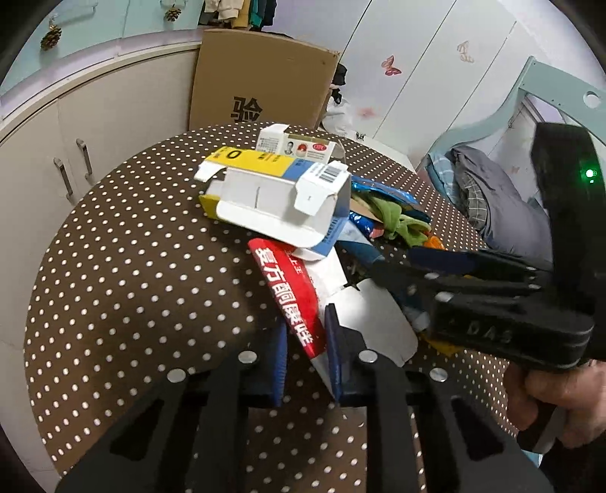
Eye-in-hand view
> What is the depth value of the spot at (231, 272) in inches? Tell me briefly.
Roughly 5.8 in from the viewpoint.
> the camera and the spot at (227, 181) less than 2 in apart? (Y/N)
N.
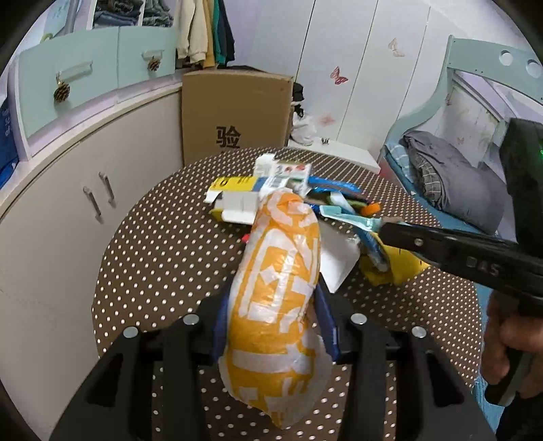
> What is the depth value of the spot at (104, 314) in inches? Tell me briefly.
Roughly 5.5 in from the viewpoint.
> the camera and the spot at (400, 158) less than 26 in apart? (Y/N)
N.
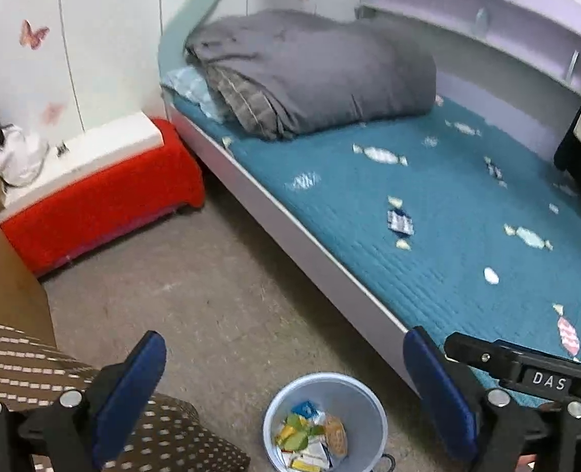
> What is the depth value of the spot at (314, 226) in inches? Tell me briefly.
Roughly 27.2 in from the viewpoint.
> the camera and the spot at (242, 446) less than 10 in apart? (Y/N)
N.
